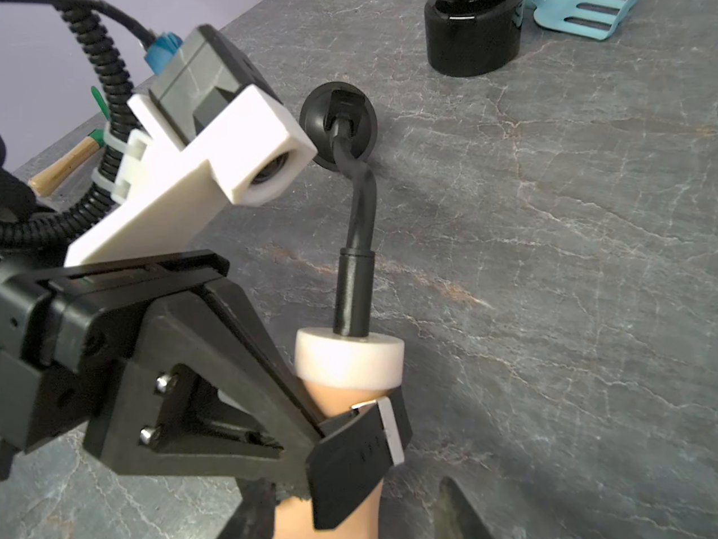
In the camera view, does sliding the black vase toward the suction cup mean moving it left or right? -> Left
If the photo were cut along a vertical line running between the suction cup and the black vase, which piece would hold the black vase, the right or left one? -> Right
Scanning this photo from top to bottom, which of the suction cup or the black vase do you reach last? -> The suction cup
